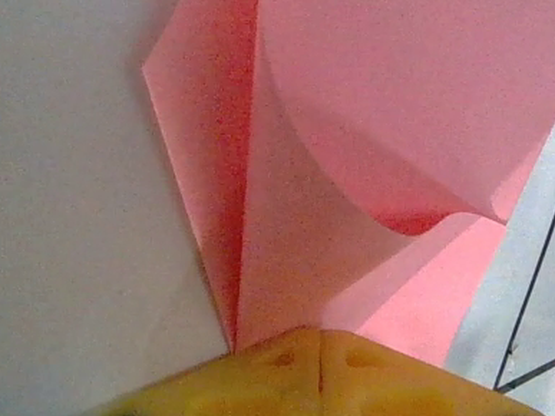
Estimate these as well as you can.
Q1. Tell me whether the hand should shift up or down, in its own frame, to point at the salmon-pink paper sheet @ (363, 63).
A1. Up.

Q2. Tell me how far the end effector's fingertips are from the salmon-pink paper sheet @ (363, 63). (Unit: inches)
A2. Roughly 1.9 inches.

